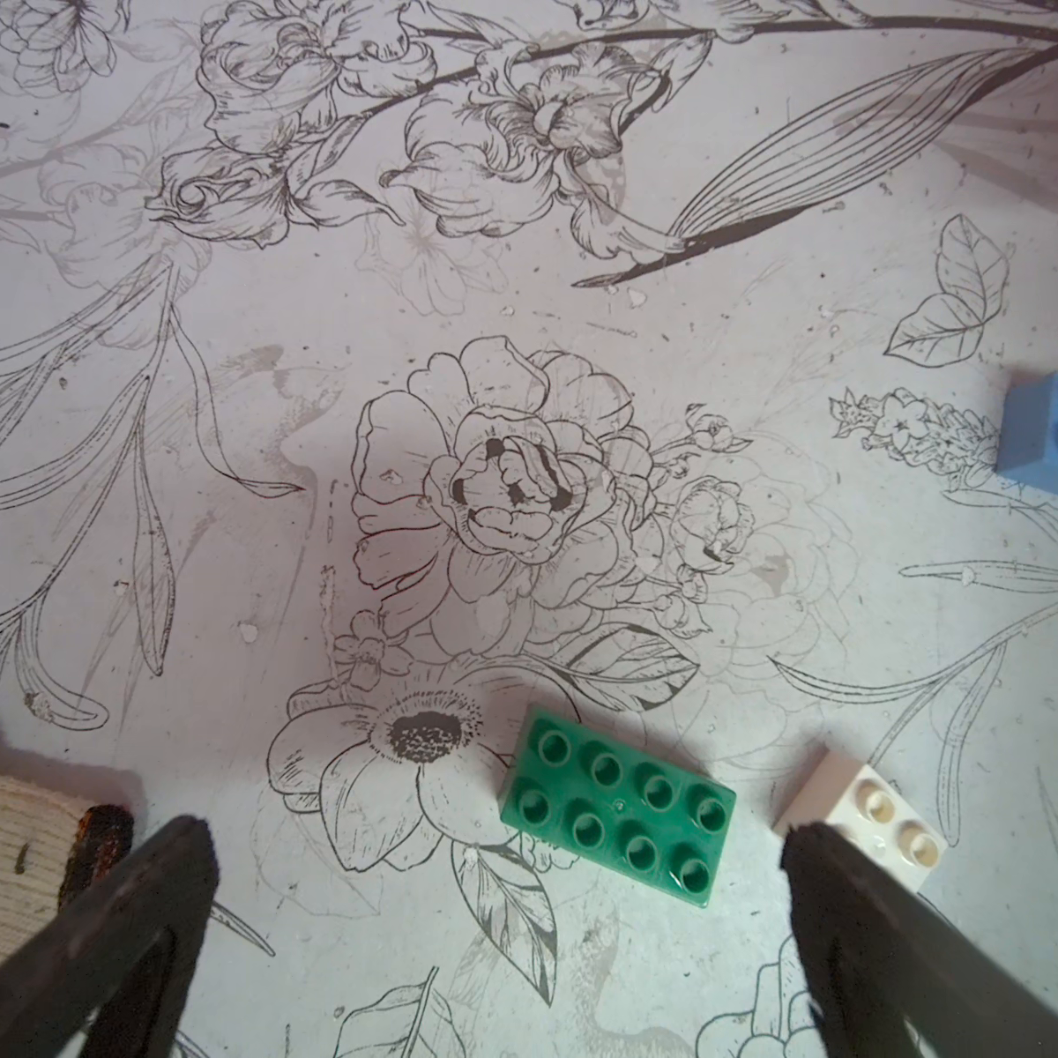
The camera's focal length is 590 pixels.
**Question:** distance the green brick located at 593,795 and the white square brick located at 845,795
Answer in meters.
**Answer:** Just about 0.076 meters.

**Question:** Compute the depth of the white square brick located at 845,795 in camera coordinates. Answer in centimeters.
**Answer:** It's 17.6 centimeters away.

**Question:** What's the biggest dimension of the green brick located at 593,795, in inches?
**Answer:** 2.5 inches or so.

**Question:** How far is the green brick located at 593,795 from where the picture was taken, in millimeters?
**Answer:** 173 millimeters.

